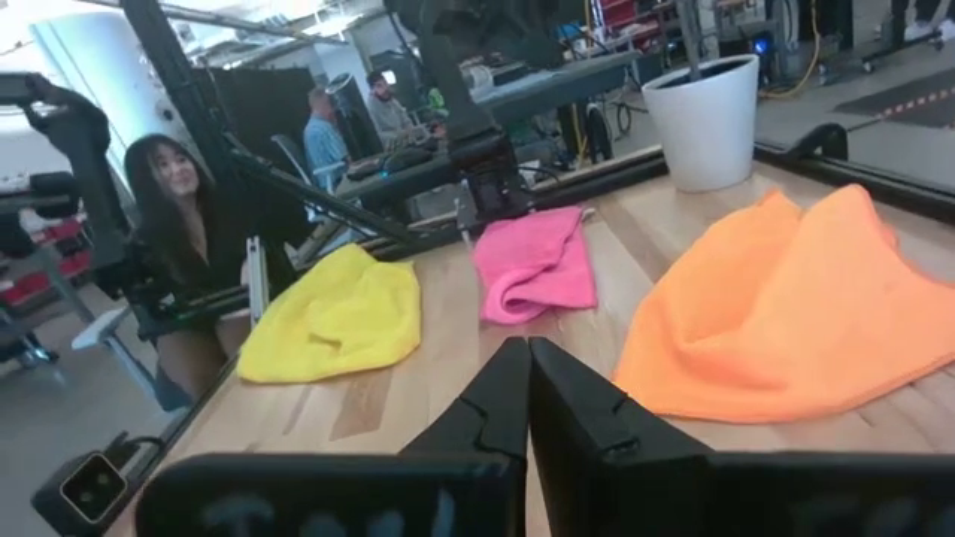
The distance from the camera to the orange towel seen at (794, 321) comes out to 30 centimeters.
Counting only the direction the gripper points, the pink towel seen at (548, 267) is ahead of the jaw tips by 41 centimeters.
To be in line with the orange towel seen at (794, 321), the fingertips should slide 18 centimeters to the right.
The off-center distance of the pink towel seen at (548, 267) from the gripper centerline is 7 centimeters to the right.
